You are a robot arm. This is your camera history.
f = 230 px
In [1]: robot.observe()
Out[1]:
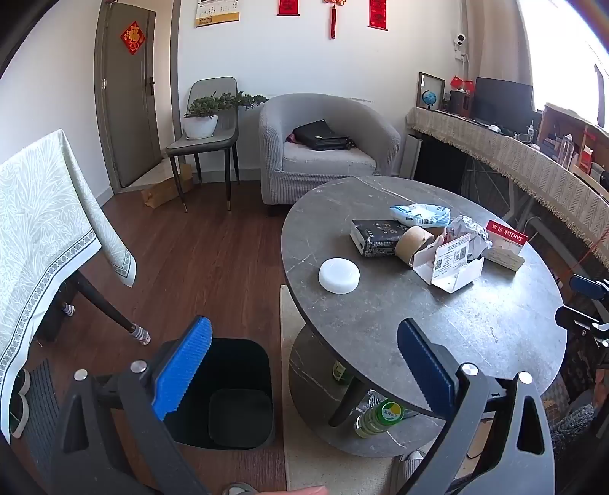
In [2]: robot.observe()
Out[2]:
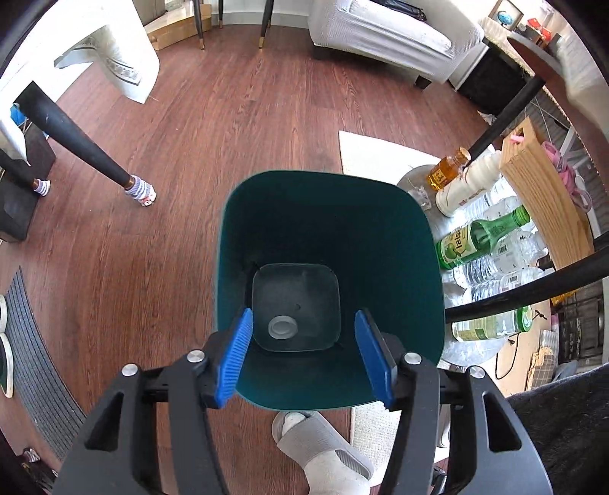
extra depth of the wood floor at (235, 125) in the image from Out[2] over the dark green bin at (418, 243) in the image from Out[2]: 33.8 cm
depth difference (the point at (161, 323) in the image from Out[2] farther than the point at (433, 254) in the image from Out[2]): 17.7 cm
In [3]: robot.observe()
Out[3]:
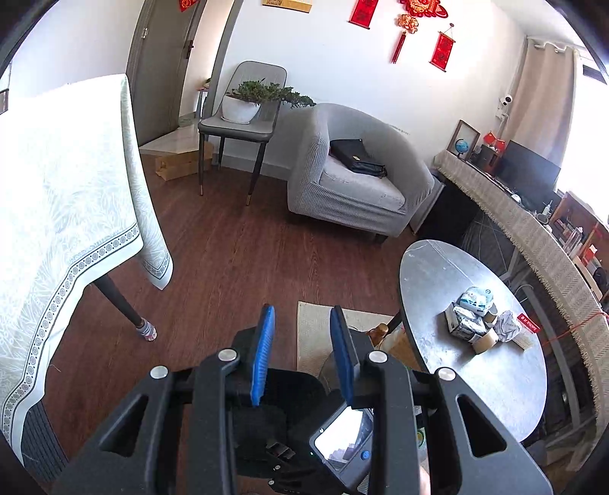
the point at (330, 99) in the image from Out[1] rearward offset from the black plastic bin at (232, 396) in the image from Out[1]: 75.9 cm
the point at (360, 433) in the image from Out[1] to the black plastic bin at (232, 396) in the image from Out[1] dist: 37.2 cm
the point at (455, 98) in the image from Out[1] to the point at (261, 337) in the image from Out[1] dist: 200.4 cm
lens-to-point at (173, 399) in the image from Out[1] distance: 6.4 cm
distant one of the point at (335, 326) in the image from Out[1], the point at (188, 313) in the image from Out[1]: The point at (188, 313) in the image from Out[1]
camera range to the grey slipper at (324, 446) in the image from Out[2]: 31.8 cm
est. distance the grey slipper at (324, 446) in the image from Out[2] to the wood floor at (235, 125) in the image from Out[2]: 80.9 cm
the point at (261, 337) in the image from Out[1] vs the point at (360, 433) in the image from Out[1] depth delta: 36.4 cm
